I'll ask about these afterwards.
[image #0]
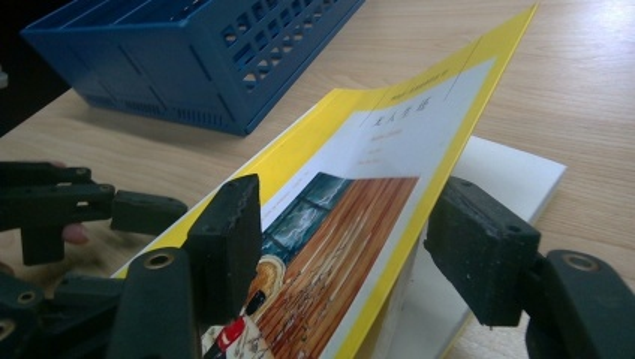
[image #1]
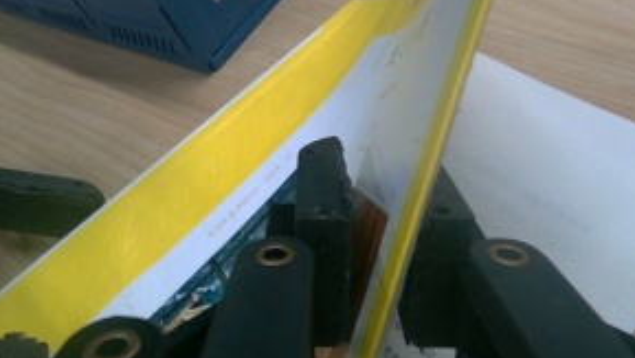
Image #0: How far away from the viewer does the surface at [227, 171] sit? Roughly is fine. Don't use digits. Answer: Two hundred thirty millimetres.
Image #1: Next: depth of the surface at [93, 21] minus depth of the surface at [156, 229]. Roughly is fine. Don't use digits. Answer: Ninety-two millimetres.
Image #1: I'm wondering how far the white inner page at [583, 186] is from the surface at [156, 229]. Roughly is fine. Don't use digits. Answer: One hundred thirty-three millimetres.
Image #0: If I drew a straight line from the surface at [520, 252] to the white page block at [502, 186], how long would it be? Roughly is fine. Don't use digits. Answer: Ninety-four millimetres.
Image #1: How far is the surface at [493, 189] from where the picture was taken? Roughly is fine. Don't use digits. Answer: One hundred forty-four millimetres.
